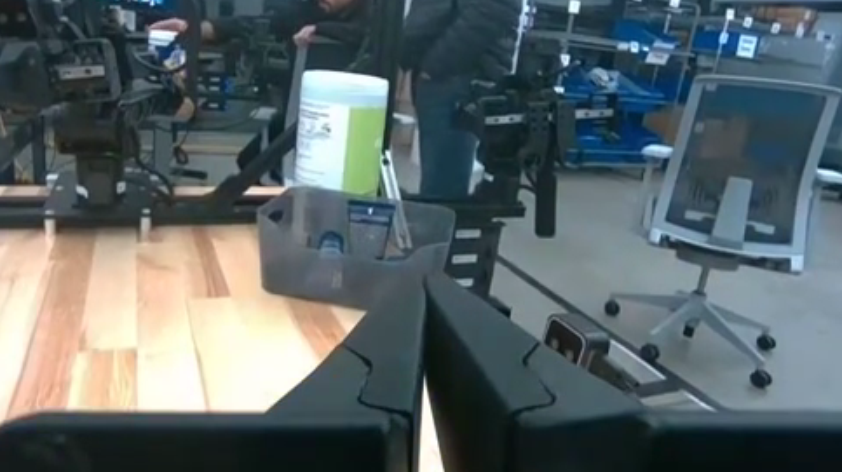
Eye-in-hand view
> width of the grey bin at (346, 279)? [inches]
7.5 in.
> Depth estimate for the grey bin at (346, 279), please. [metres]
0.562 m.
